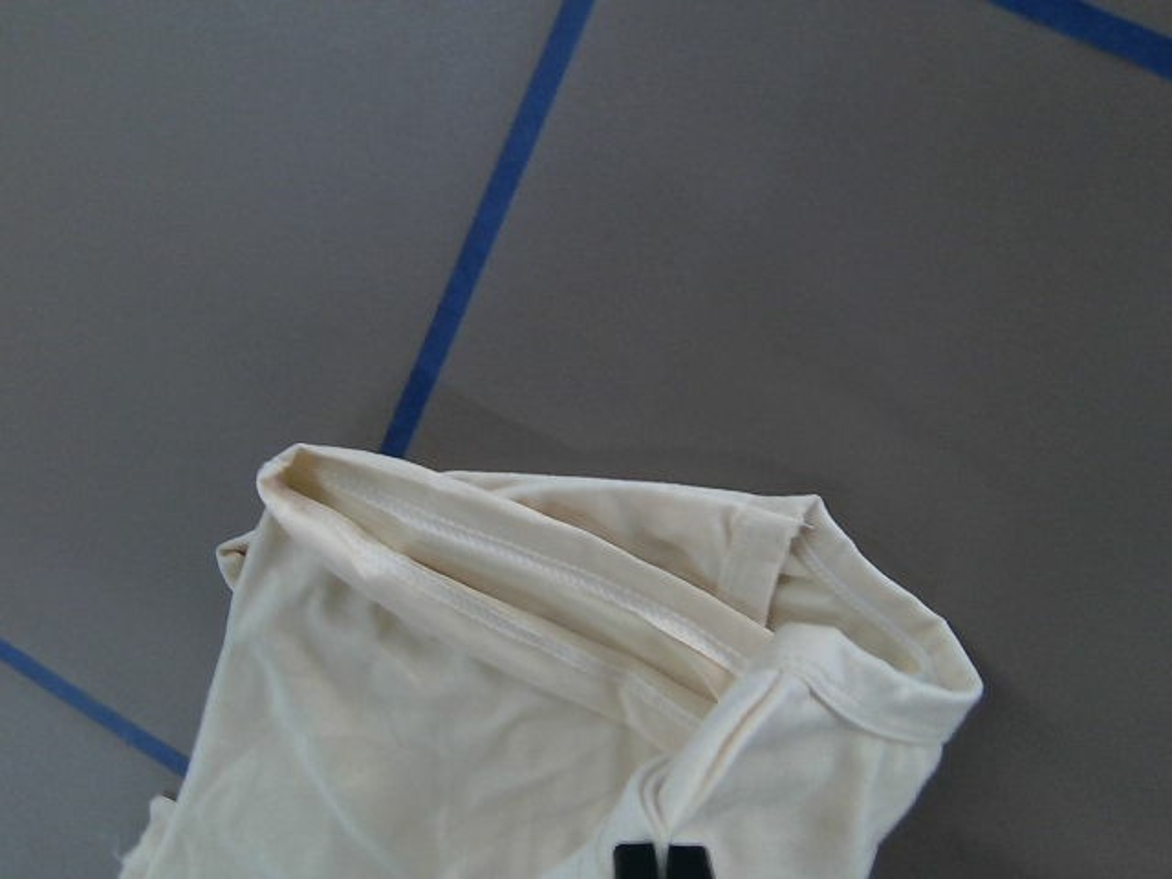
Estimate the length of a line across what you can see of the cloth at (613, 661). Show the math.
Physical span: about 26.0 cm
Edges: (218, 661), (969, 661)
Span in pixels = 969 - 218 = 751 px
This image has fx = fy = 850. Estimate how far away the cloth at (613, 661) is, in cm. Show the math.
Depth = focal length * physical span / span in pixels = 850 * 26.0 / 751 = 29.4 cm
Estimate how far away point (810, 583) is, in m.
0.27
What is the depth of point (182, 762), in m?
0.36
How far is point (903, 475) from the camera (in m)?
0.27
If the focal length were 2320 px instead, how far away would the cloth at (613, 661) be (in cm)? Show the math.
Depth = focal length * physical span / span in pixels = 2320 * 26.0 / 751 = 80.3 cm
